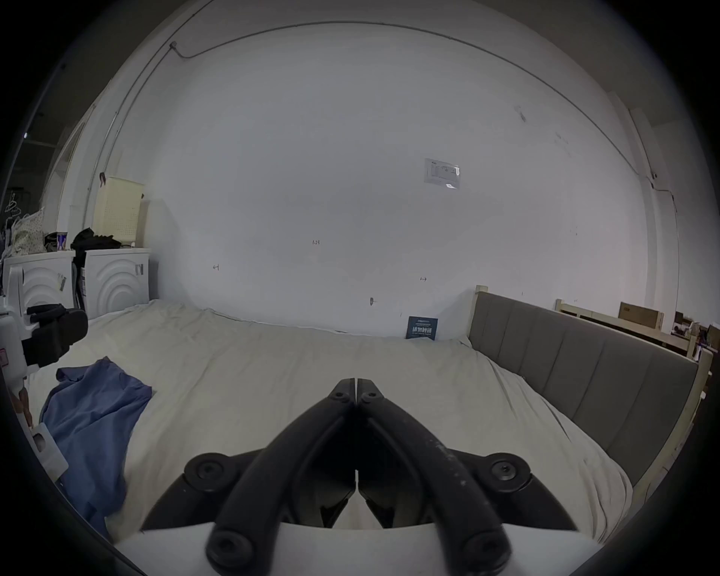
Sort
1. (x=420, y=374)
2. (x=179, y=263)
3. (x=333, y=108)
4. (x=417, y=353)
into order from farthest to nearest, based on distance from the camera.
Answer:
(x=179, y=263) > (x=333, y=108) > (x=417, y=353) > (x=420, y=374)

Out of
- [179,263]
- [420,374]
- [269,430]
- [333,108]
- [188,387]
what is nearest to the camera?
[269,430]

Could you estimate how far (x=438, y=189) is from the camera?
1.10m

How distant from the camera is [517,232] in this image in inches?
44.37

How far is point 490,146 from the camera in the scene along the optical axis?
3.452 feet

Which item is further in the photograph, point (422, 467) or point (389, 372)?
point (389, 372)

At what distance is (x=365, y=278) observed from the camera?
1159mm

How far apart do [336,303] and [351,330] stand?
0.18m

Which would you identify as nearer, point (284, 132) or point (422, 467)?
point (422, 467)

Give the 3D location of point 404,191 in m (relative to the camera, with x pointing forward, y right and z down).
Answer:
(1.104, 0.248, -0.544)

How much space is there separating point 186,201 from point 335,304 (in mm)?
1285

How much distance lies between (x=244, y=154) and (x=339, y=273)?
1007mm

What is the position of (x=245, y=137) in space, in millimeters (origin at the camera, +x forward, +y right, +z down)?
(1038, -760, -994)

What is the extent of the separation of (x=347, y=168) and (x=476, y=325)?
3.672 ft

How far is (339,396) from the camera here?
92 mm

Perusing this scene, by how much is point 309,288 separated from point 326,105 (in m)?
1.18

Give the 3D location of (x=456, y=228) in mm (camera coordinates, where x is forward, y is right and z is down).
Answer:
(1129, 557, -349)

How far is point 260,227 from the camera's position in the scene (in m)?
1.12

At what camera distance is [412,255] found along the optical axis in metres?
1.15

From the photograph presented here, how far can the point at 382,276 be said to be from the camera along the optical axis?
115.9 centimetres

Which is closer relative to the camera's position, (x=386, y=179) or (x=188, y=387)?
(x=188, y=387)

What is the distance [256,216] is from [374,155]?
77.6 cm

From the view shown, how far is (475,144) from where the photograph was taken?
1055 millimetres
